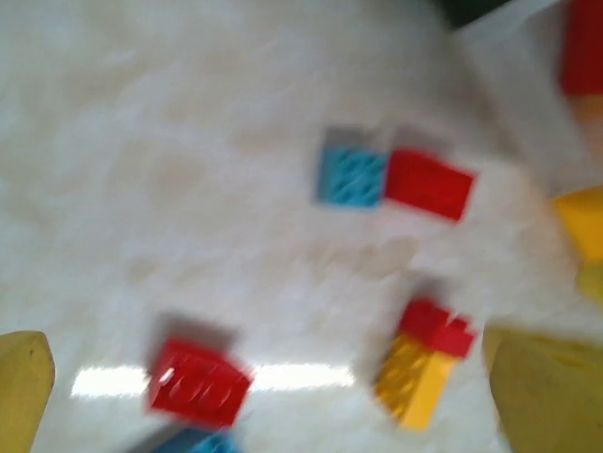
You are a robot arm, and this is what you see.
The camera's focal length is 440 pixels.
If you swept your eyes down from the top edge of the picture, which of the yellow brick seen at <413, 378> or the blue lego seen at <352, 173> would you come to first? the blue lego
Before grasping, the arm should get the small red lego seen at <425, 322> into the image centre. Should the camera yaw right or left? right
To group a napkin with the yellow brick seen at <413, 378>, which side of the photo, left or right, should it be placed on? right
